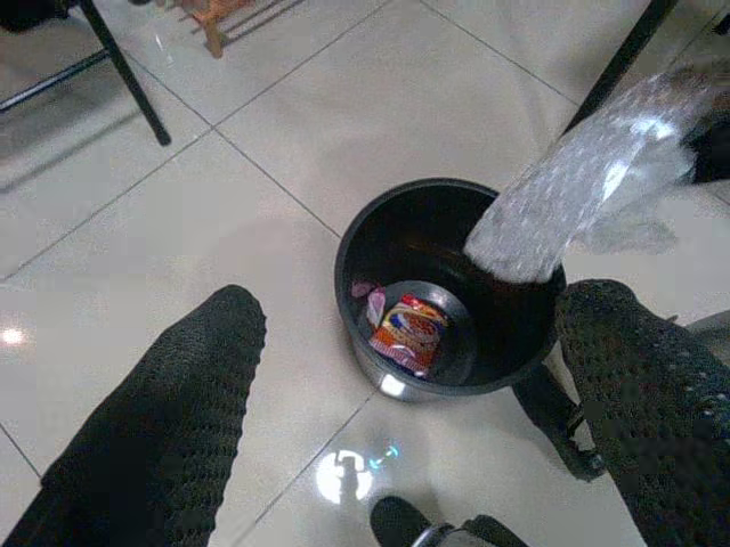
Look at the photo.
Query: What's the camera-distance offset of the spot at pixel column 311, row 35 beyond the spot at pixel column 342, row 308?
A) 0.321 meters
B) 0.226 meters
C) 0.457 meters
D) 0.650 meters
Result: C
Query: How much greater is the camera distance to the spot at pixel column 230, row 131 than to the spot at pixel column 205, row 512?
A) 1.546 meters
B) 1.092 meters
C) 0.772 meters
Result: C
Query: Please verify whether the lens is less than 1.2 meters from the spot at pixel column 41, row 409.
A) No
B) Yes
Result: B
Query: depth check: the spot at pixel column 429, row 97 beyond the spot at pixel column 39, row 320?
A) No
B) Yes
Result: B
Query: For the log: distance between the spot at pixel column 39, row 320 and the spot at pixel column 311, row 35?
A) 0.705 meters
B) 1.630 meters
C) 1.072 meters
D) 0.464 meters
Result: A
Query: Please compute the straight-line distance between the spot at pixel column 429, row 97 and the spot at pixel column 230, row 131.
A) 0.783 meters
B) 3.408 meters
C) 1.634 meters
D) 0.375 meters
Result: D
